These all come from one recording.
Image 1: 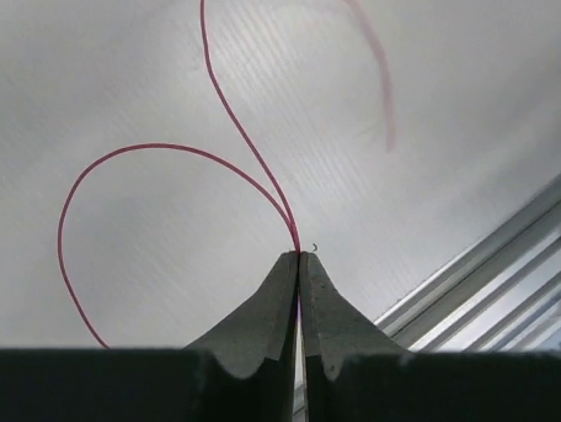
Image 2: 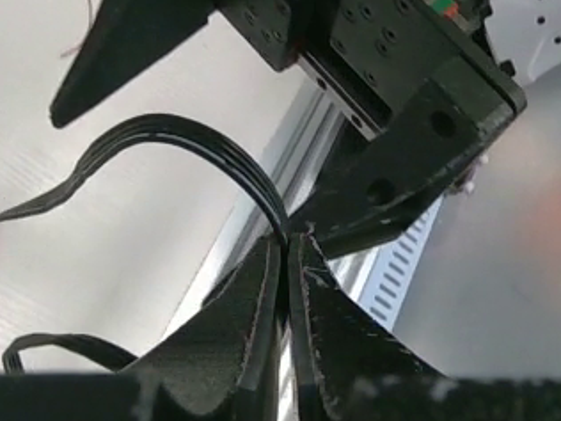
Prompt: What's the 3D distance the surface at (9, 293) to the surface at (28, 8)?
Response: about 210 mm

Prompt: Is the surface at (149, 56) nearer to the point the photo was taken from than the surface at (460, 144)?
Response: no

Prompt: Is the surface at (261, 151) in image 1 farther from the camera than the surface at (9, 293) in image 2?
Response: no

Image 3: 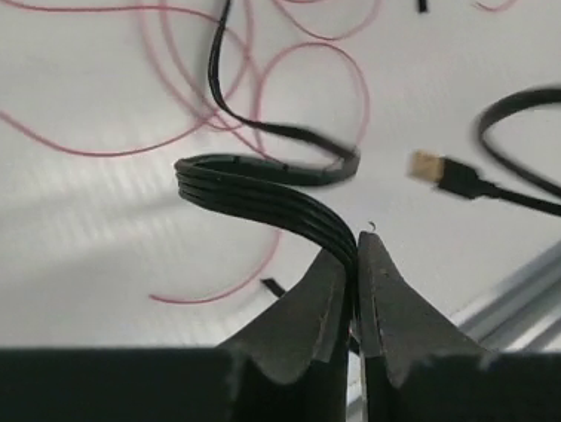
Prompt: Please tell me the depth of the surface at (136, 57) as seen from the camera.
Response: about 282 mm

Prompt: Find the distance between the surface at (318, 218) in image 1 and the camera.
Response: about 336 mm

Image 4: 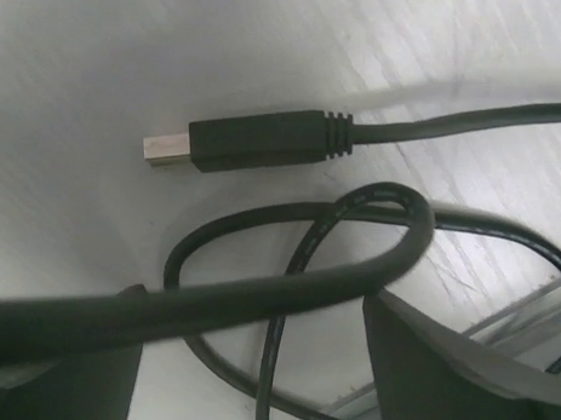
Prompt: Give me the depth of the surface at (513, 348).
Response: about 178 mm

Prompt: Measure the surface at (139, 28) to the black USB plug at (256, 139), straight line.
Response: about 38 mm

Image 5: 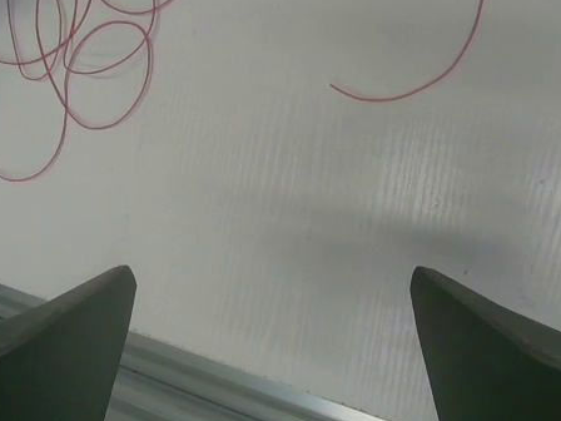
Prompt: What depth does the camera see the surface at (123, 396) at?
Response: about 324 mm

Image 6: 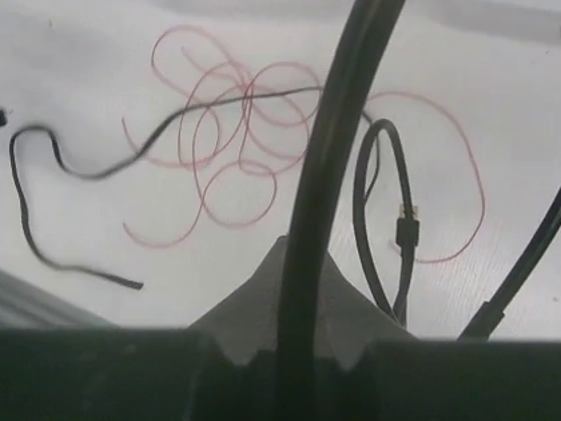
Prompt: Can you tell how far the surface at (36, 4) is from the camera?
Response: about 586 mm

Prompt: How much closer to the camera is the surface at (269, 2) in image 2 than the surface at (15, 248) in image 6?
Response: 329 mm

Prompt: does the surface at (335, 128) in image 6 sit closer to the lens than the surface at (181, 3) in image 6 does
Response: yes

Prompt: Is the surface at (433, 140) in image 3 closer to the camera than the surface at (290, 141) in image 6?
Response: yes

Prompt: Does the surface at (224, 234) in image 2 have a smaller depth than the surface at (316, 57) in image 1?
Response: no

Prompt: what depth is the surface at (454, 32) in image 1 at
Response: about 323 mm

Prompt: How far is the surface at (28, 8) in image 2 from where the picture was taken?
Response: about 510 mm

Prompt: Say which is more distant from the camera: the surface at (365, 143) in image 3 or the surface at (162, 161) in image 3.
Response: the surface at (365, 143) in image 3

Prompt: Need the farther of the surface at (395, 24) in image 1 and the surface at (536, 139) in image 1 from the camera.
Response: the surface at (536, 139) in image 1

